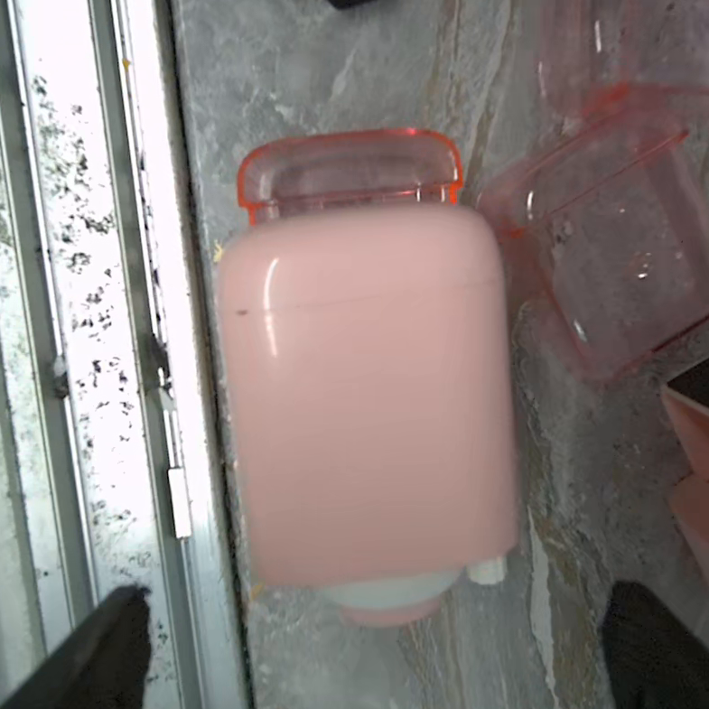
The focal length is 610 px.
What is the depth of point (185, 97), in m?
0.179
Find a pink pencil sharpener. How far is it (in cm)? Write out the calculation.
Position in the image: (367, 403)
Endpoints: (226, 392), (510, 365)
Size in the image = √((510 − 226)² + (392 − 365)²) = 285 px
Physical size ≈ 5.7 cm
Depth = focal length × physical size / size in the image = 610 × 5.7 / 285 = 12.2 cm
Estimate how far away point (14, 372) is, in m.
0.179
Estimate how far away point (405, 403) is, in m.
0.119
